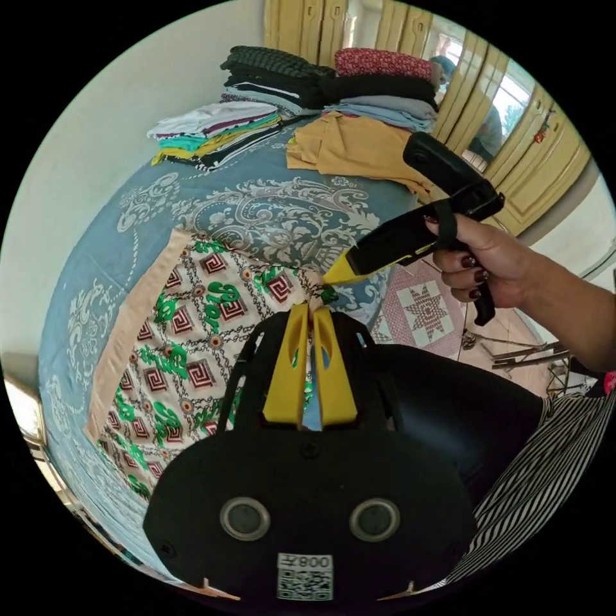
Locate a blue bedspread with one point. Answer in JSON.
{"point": [256, 193]}

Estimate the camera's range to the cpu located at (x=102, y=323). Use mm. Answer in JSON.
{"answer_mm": null}

